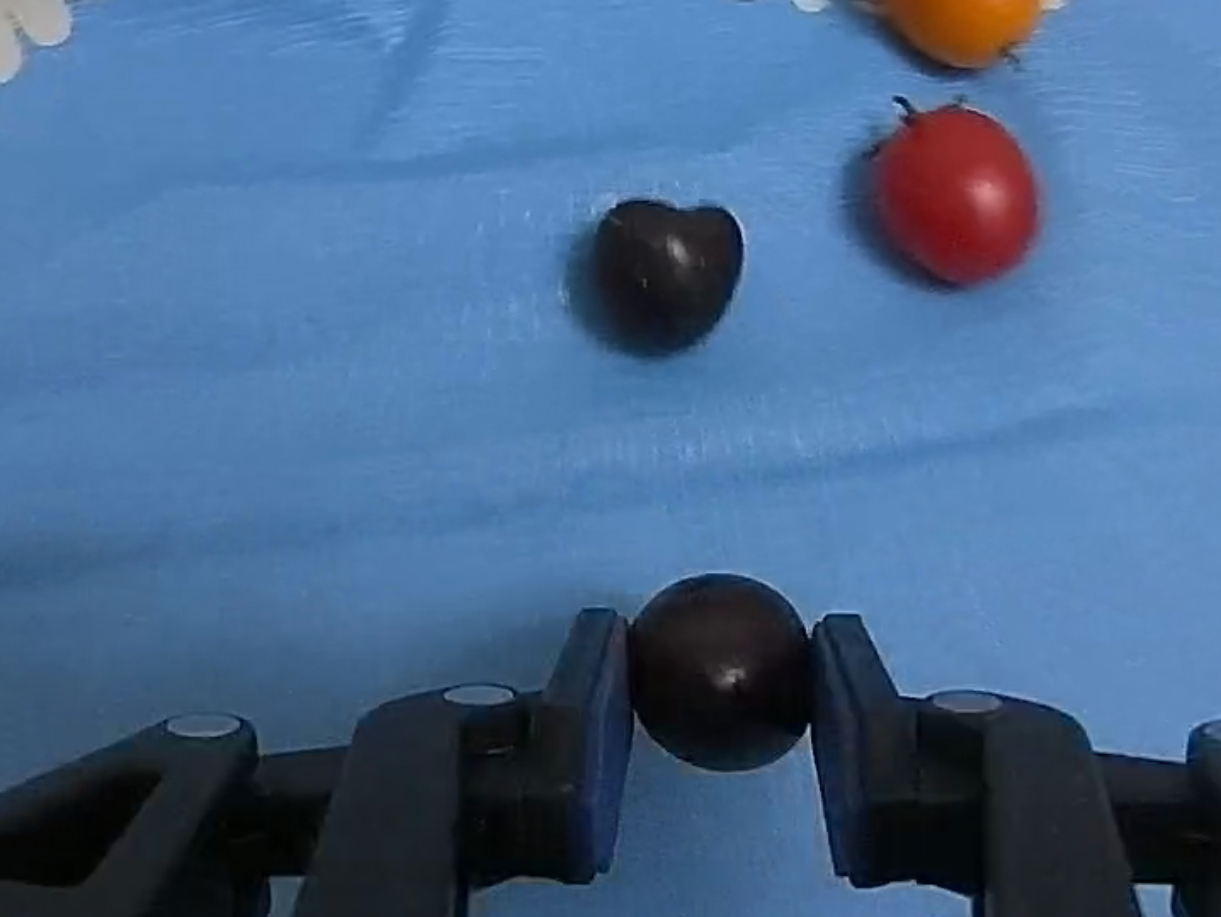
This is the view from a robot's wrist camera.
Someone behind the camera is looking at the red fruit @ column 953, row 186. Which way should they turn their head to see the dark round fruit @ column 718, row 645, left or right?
left
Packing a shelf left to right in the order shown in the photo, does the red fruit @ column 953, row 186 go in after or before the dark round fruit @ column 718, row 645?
after
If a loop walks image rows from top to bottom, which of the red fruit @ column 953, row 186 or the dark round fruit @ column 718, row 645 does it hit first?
the red fruit
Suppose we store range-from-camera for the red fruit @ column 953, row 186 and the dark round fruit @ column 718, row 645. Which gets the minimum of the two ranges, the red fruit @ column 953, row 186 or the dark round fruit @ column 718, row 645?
the dark round fruit
